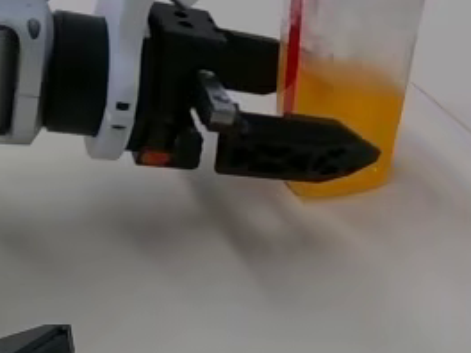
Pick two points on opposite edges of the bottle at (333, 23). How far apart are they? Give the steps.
Real size ~ 5.9 cm
Endpoints: (287, 19), (418, 32)
Apparent size = sqrt((418 - 287)**2 + (32 - 19)**2) = 132 px
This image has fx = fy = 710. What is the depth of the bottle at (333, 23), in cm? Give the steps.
Distance = focal length * real size / apparent size = 710 * 5.9 / 132 = 31.7 cm
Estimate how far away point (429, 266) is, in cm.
32.1
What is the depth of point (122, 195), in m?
0.35
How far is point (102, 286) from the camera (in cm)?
30.0
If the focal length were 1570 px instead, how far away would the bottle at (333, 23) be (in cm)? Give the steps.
Distance = focal length * real size / apparent size = 1570 * 5.9 / 132 = 70.2 cm
